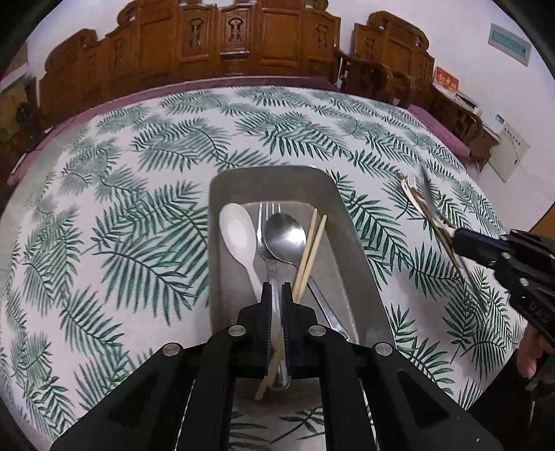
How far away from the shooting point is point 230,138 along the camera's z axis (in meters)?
0.330

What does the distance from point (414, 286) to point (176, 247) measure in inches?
10.72

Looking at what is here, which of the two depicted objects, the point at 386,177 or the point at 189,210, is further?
the point at 386,177

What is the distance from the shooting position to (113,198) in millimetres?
237

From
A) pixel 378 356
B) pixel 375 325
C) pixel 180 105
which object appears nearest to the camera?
pixel 378 356

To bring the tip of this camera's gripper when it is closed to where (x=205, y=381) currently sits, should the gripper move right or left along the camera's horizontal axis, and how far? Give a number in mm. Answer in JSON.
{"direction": "left", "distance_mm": 23}

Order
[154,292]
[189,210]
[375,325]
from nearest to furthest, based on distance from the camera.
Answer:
[375,325] < [154,292] < [189,210]

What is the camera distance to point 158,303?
0.571 feet

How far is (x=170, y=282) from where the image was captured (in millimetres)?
188

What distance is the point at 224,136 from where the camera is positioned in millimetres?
333

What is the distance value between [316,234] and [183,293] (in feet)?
0.482

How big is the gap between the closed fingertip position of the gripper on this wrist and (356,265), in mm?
86

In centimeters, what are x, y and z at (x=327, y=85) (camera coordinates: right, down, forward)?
(27.2, -81.1, 91.6)

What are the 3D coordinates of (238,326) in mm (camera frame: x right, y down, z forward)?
(-17, 38, 84)

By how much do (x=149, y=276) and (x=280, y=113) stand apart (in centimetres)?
39.8

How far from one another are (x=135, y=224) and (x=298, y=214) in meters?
0.200

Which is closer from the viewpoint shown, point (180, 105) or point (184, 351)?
point (184, 351)

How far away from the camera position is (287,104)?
43.3 centimetres

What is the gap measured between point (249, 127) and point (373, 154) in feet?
0.773

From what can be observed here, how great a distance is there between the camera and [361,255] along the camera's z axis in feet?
0.549

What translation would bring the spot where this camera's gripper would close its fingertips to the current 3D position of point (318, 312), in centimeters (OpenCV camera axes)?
(3.8, 3.5, 5.4)

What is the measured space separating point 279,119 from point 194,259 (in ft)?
1.067

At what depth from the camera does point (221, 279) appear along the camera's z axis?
193 mm

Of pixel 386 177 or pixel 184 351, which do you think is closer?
pixel 184 351

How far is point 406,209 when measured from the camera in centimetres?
27.8

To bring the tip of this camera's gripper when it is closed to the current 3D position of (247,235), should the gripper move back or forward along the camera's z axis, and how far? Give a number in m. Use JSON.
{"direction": "forward", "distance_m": 0.074}

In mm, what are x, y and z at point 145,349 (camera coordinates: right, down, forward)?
(-120, 103, 147)
